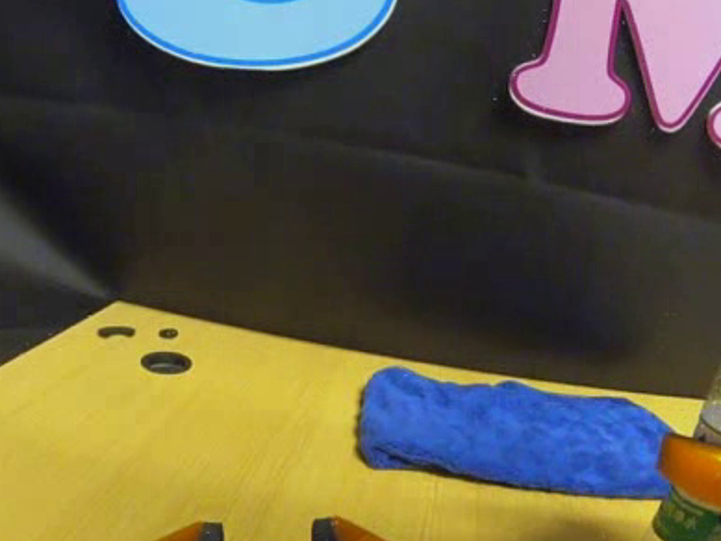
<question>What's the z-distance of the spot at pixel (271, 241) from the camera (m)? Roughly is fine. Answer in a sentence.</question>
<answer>The depth of the spot at pixel (271, 241) is 0.63 m.</answer>
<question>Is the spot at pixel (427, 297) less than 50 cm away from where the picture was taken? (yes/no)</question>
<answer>No</answer>
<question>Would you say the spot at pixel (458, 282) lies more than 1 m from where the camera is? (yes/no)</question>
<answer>No</answer>
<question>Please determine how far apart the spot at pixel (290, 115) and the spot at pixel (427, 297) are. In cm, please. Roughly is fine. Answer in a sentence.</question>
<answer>Between the spot at pixel (290, 115) and the spot at pixel (427, 297), the distance is 26 cm.</answer>
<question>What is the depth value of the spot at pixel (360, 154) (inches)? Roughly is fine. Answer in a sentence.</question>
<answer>The depth of the spot at pixel (360, 154) is 23 in.</answer>
